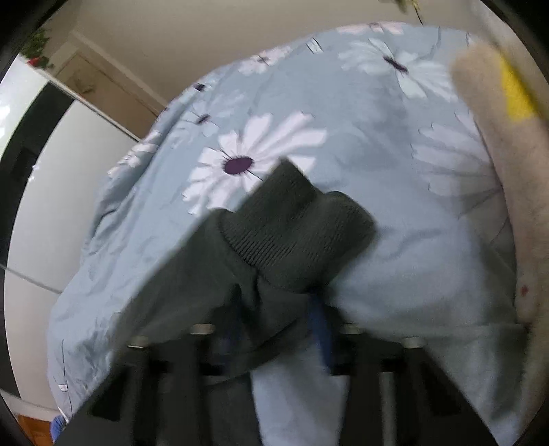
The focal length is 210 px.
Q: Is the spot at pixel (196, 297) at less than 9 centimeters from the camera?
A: No.
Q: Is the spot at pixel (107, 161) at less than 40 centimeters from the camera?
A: No.
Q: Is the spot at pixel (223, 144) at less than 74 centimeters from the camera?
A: Yes.
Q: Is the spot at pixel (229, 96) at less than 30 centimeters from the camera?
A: No.
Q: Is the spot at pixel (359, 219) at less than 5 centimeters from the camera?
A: No.
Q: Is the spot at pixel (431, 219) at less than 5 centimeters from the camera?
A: No.
